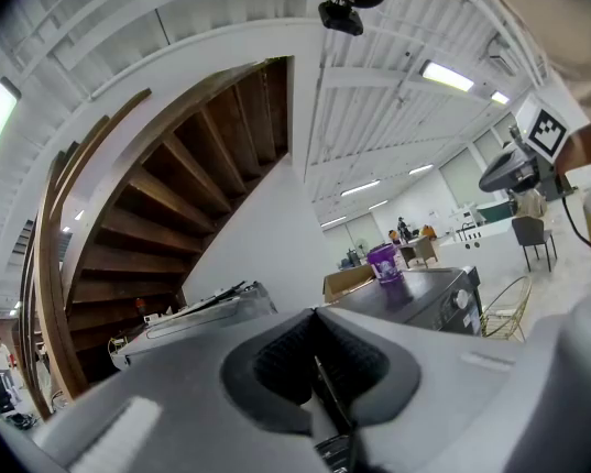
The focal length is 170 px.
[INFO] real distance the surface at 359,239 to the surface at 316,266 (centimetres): 473
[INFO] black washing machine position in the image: 425,289
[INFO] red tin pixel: red tin not visible
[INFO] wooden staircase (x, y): 184,190
